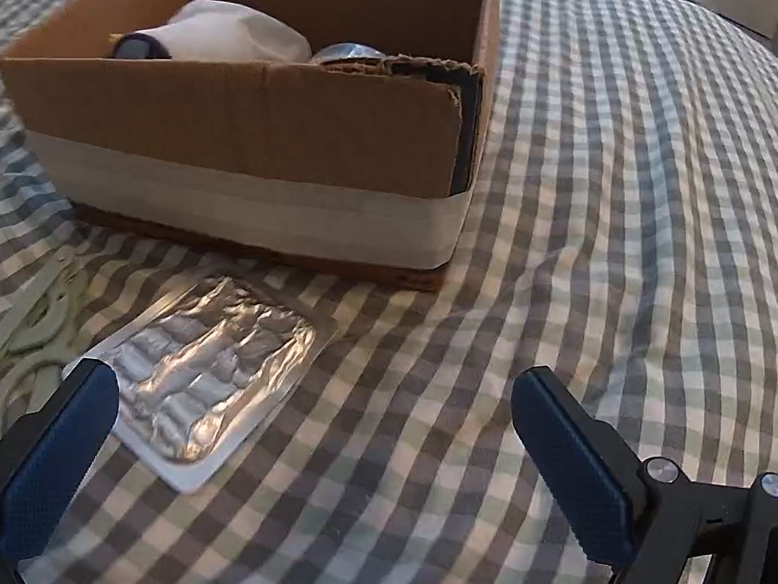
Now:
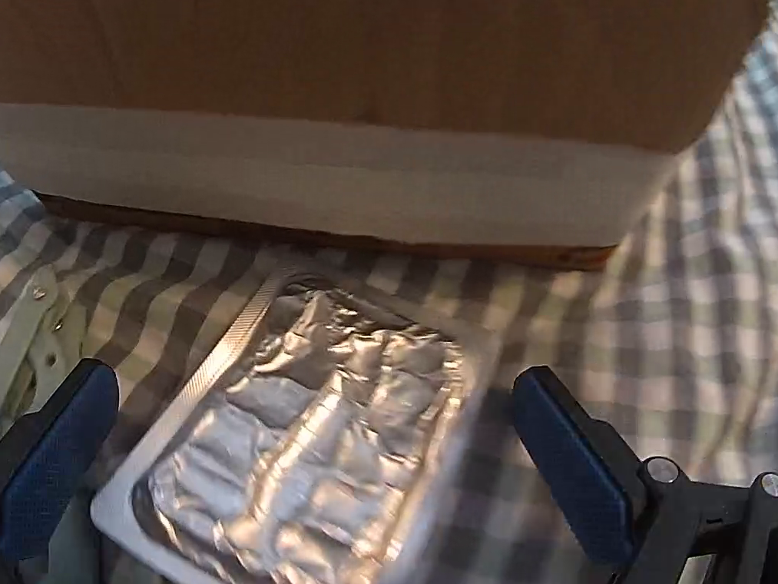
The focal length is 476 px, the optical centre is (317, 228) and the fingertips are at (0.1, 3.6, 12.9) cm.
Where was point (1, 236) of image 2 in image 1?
[39, 225]
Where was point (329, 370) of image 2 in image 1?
[220, 319]
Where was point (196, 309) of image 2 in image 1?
[155, 281]
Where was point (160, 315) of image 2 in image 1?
[133, 283]
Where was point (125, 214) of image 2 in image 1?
[123, 221]
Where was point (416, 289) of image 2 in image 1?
[295, 288]
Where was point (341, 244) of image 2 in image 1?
[252, 255]
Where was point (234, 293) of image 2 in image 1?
[180, 275]
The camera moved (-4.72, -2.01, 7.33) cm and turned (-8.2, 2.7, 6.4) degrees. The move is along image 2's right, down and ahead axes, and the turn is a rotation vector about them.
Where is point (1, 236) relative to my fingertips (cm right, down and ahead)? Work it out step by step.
Same point in image 1: (39, 225)
Lens distortion: too large to triangulate
Depth by eye ≈ 15.6 cm
Right of the camera ≈ -12.4 cm
Down from the camera ≈ 0.3 cm
Offset = (right, down, depth) - fingertips = (-12.4, 0.3, 15.6) - (0.1, 3.6, 12.9) = (-12.5, -3.3, 2.7) cm
Between the fingers? no
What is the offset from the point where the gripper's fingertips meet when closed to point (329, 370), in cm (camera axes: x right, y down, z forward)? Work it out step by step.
Same point in image 1: (220, 319)
Lens distortion: small
Without the rotation = (220, 319) rotated by (8.2, -2.7, -6.4) degrees = (205, 262)
Parallax in x = 205 - 329 = -124 px
Pixels from centre = 205 - 317 = -112 px
Depth = (focal length × move right - pixels from centre × move ahead) / parallax = (476 × (-4.72) - (-112) × 7.33) / (-124) = (-2246.72 - (-820.96)) / (-124) = -1425.76 / (-124) = 11.5 cm
Right of the camera = (x - centre x) × depth / focal length = (329 - 317) × 11.5 / 476 = 0.3 cm
Down from the camera = (y - centre y) × depth / focal length = (370 - 228) × 11.5 / 476 = 3.4 cm
Offset = (right, down, depth) - fingertips = (0.3, 3.4, 11.5) - (0.1, 3.6, 12.9) = (0.2, -0.2, -1.4) cm
Between the fingers? yes
